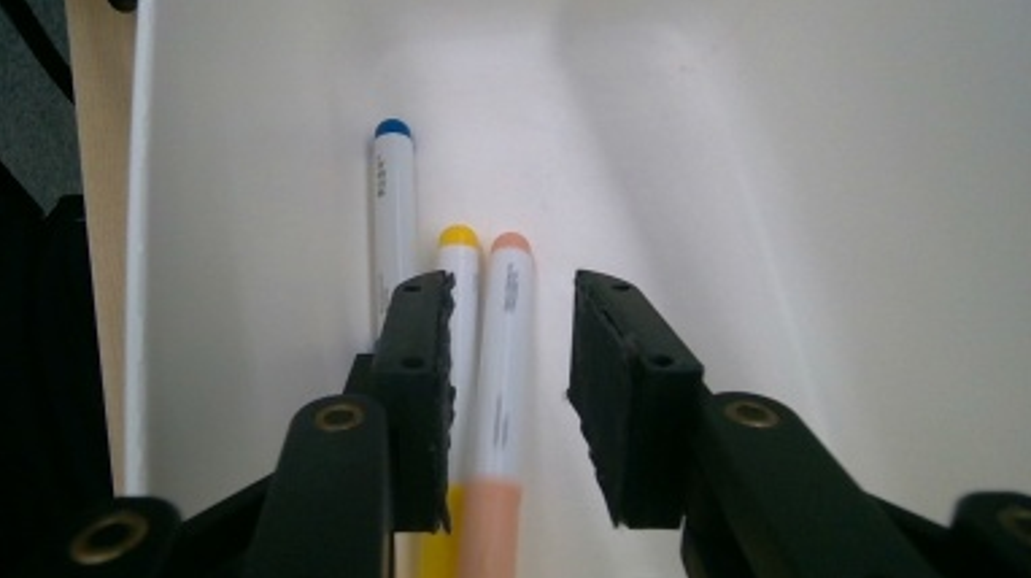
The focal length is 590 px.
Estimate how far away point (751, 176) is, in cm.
23.1
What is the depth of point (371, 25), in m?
0.229
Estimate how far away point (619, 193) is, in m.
0.232
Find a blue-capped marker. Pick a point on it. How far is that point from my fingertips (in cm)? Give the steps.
Where the fingertips would meet: at (509, 322), depth ≈ 11.2 cm
Blue-capped marker: at (392, 209), depth ≈ 20.9 cm
Ahead = object depth - fingertip depth = 20.9 - 11.2 = 9.7 cm
Right of the fingertips ≈ -3.4 cm
Down from the fingertips ≈ -3.3 cm
Straight-line distance = sqrt(ahead^2 + right^2 + down^2) = sqrt(9.7^2 + (-3.4)^2 + (-3.3)^2) = 10.8 cm
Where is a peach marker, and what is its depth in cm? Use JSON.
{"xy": [503, 401], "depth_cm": 19.7}
